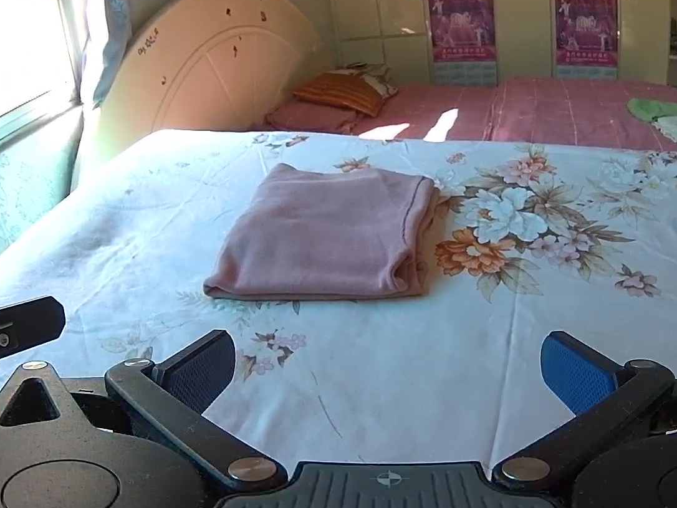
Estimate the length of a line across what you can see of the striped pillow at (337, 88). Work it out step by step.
Physical size ≈ 37.2 cm
Opposite edges: (308, 82), (385, 100)
Apparent size = √((385 - 308)² + (100 - 82)²) = 79 px
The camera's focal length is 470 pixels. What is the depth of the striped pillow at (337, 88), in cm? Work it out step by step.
Distance = focal length · physical size / apparent size = 470 · 37.2 / 79 = 221.3 cm
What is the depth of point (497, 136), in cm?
155.5
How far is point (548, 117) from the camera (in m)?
1.643
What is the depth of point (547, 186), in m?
0.643
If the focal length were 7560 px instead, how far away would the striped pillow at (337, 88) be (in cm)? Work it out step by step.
Distance = focal length · physical size / apparent size = 7560 · 37.2 / 79 = 3559.9 cm
